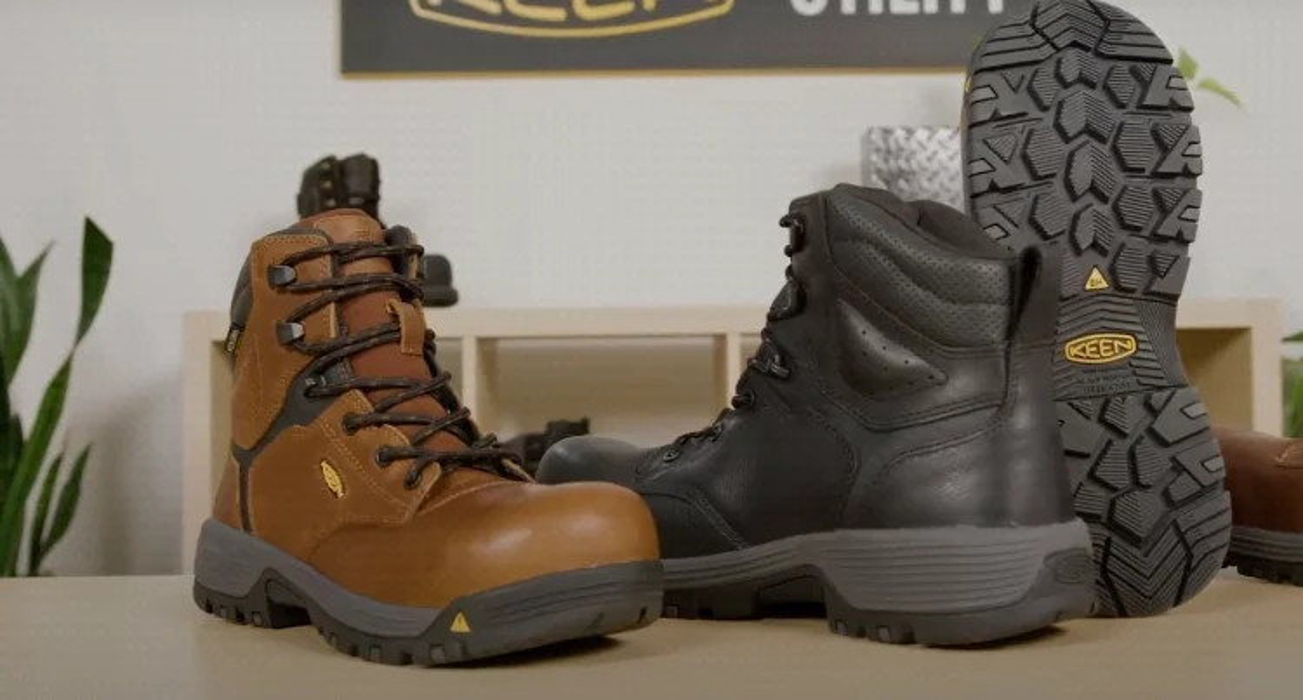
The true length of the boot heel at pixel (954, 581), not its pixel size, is 0.12 m.
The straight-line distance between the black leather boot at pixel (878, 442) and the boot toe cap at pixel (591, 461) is 0.21 m.
